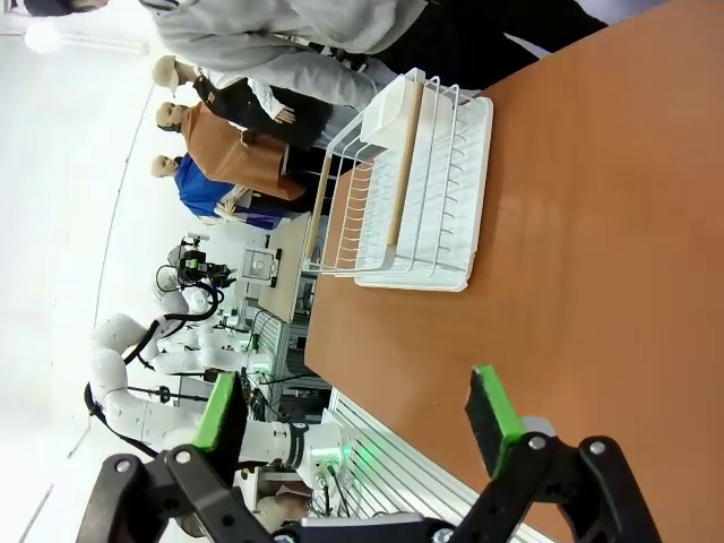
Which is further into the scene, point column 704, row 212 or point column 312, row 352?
Looks like point column 312, row 352.

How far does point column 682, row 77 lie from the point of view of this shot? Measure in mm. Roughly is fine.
290 millimeters or so.

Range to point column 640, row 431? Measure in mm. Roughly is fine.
The camera is 297 millimeters from point column 640, row 431.

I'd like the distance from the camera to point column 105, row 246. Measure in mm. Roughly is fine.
The depth is 4867 millimeters.

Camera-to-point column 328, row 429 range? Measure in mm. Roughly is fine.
Estimated at 1104 millimeters.

